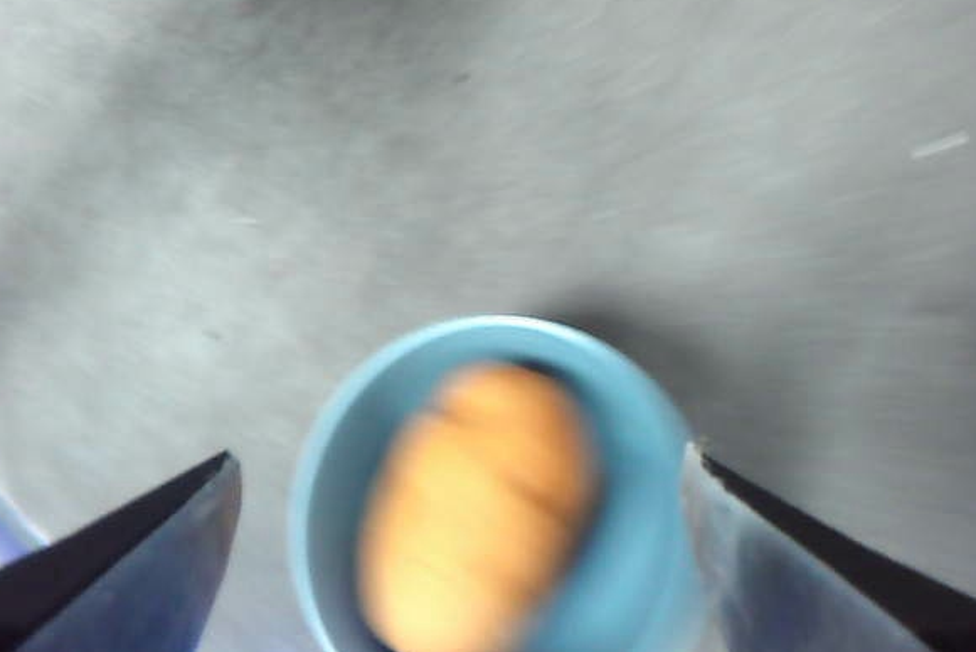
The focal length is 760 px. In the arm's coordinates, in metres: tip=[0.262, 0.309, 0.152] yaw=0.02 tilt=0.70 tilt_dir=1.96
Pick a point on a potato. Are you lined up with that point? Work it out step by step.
Potato: pixel (475, 511)
Spot straight below the gripper: (557, 495)
Offset right in the image ≈ -0.023 m
Offset up in the image ≈ -0.005 m
Image right, in the arm's axes = (cos(yaw), sin(yaw)) = (cos(0.02), sin(0.02)) = (1.000, 0.020)
Image up, in the arm's axes = (-sin(yaw), cos(yaw)) = (-0.020, 1.000)
Move = offset right × image right + offset up × image up = -0.023 × (1.000, 0.020) + (-0.005) × (-0.020, 1.000) = (-0.023, -0.005) m
Goal = tip + move = (0.262, 0.309) + (-0.023, -0.005) = (0.239, 0.304) m
Length of the move = √((-0.023)² + (-0.005)²) = 0.024 m
Lined up (within 0.02 m)? 0.024 ≥ 0.02, so no
